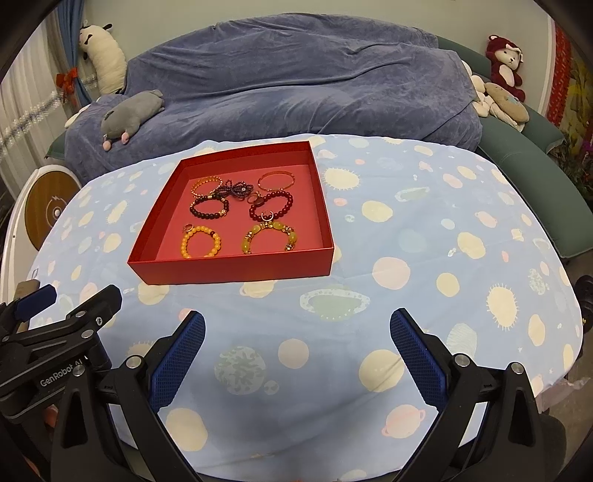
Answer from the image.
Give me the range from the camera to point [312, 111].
Roughly 797 mm.
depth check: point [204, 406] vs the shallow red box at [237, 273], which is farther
The shallow red box at [237, 273], it's more distant.
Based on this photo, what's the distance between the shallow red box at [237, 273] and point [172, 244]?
Looks like 133 mm.
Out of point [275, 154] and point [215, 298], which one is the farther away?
Point [275, 154] is further away.
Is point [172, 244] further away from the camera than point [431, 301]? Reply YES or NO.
YES
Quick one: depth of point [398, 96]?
Estimated at 825 mm.
